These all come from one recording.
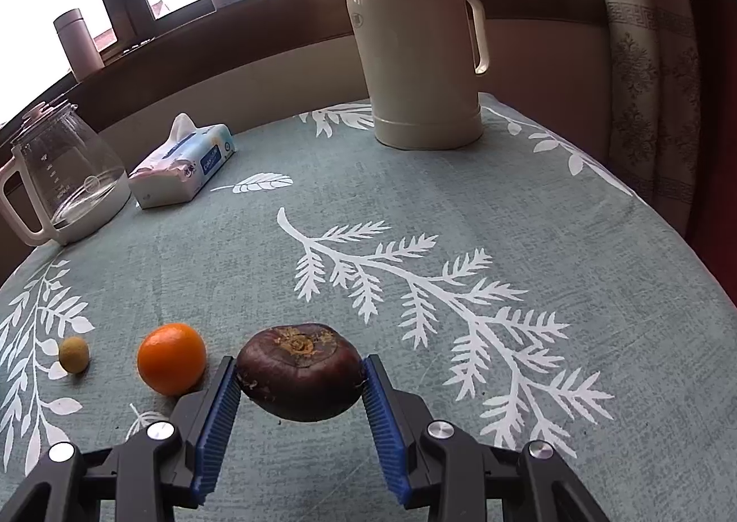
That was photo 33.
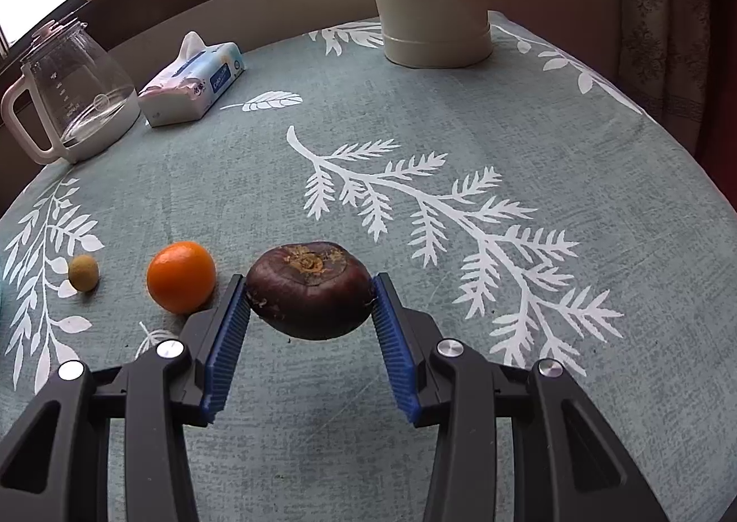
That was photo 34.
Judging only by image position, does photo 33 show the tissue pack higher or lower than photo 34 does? lower
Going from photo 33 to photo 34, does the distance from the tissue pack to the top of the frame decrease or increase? decrease
